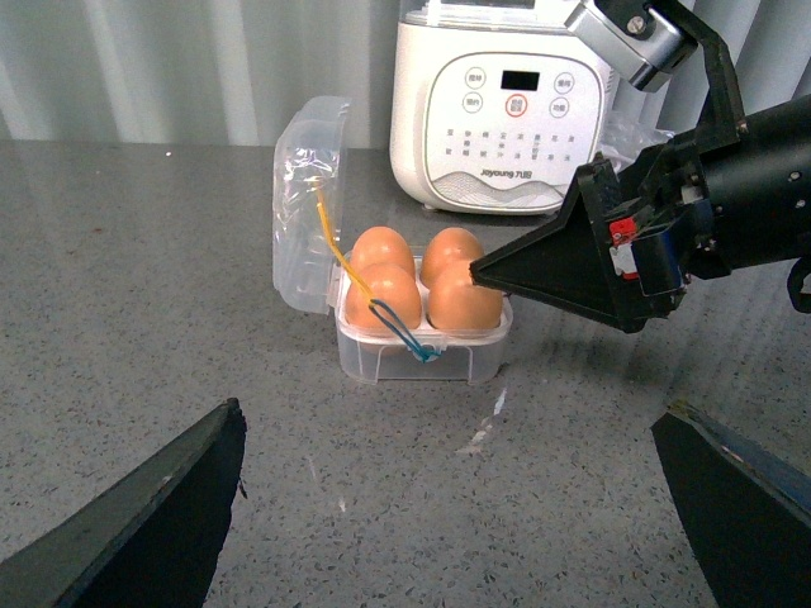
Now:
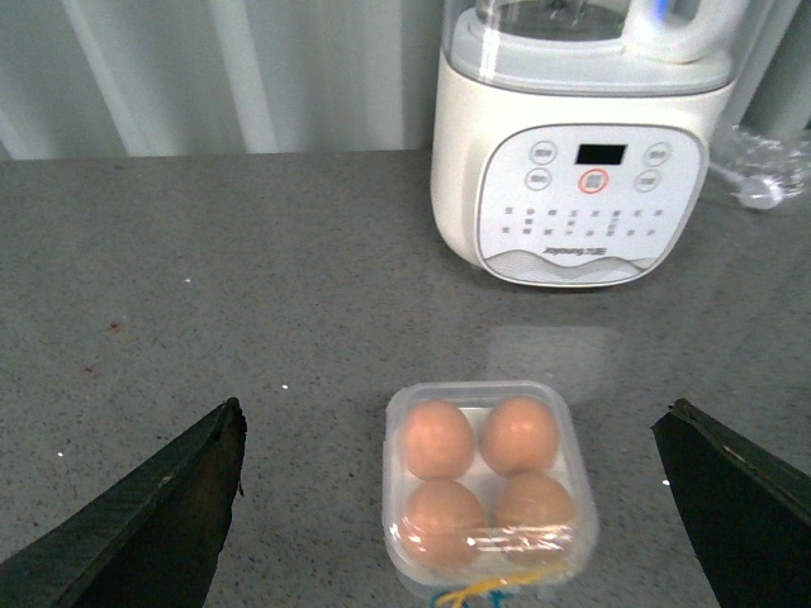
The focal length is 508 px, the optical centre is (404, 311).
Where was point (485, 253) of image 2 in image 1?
[432, 176]
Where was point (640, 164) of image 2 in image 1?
[552, 91]
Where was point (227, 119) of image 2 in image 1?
[215, 113]
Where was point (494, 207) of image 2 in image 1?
[438, 129]
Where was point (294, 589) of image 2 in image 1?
[248, 374]
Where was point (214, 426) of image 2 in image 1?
on the gripper
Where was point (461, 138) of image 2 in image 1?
[411, 77]
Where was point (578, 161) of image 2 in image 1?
[503, 86]
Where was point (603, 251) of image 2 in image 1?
[530, 174]
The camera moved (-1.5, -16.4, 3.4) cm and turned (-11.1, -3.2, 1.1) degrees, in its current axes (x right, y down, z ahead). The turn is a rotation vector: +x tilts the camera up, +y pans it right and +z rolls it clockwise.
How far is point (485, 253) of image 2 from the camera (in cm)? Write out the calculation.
Same point in image 1: (432, 176)
Lens distortion: small
Corrected for the turn = (432, 176) rotated by (11.1, 3.2, -1.1) degrees = (460, 62)
Disparity in y = 62 - 253 = -191 px
Pixels from centre = 62 - 311 = -249 px
Depth = (focal length * move down - pixels from centre * move ahead) / disparity = (508 * (-16.4) - (-249) * 3.4) / (-191) = (-8331.2 - (-846.6)) / (-191) = -7484.6 / (-191) = 39.2 cm
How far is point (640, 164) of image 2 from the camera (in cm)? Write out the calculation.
Same point in image 1: (552, 91)
Lens distortion: small
Corrected for the turn = (552, 91) rotated by (11.1, 3.2, -1.1) degrees = (597, -48)
Disparity in y = -48 - 164 = -212 px
Pixels from centre = -48 - 311 = -359 px
Depth = (focal length * move down - pixels from centre * move ahead) / disparity = (508 * (-16.4) - (-359) * 3.4) / (-212) = (-8331.2 - (-1220.6)) / (-212) = -7110.6 / (-212) = 33.5 cm
